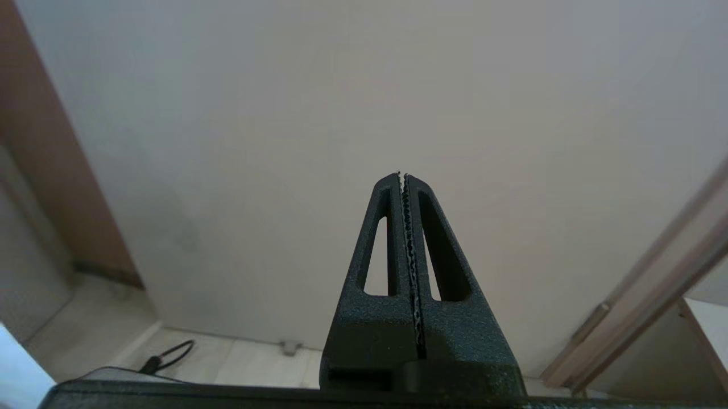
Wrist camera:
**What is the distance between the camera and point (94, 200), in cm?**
Roughly 85.3 cm.

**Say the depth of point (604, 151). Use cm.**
I'd say 48.1 cm.

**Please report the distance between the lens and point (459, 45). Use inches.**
16.7 in or so.

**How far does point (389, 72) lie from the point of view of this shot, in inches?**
About 17.9 in.

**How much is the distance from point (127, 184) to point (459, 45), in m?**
Close to 0.581 m.

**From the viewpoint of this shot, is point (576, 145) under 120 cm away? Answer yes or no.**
Yes.

